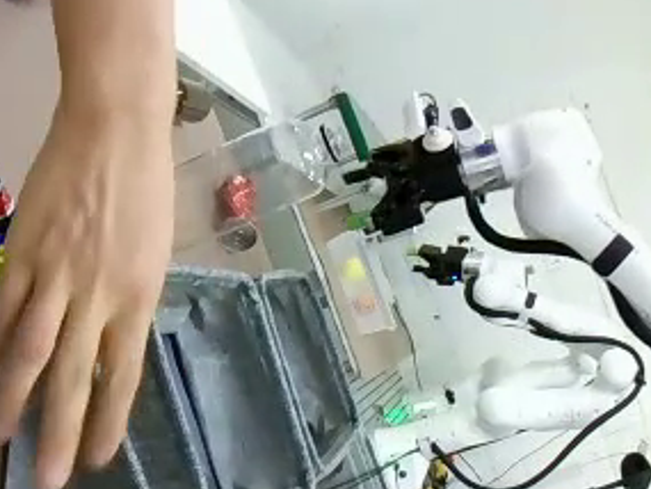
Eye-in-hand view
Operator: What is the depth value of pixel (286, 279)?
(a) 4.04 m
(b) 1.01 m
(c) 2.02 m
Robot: b
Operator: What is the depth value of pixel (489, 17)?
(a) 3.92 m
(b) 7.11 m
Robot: a
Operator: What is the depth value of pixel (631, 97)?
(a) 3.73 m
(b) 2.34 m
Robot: a
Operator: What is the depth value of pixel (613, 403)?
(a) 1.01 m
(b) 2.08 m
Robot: b
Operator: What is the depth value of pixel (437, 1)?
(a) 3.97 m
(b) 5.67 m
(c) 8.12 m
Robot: a
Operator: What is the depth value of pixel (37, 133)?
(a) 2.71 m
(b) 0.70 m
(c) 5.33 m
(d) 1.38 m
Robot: b
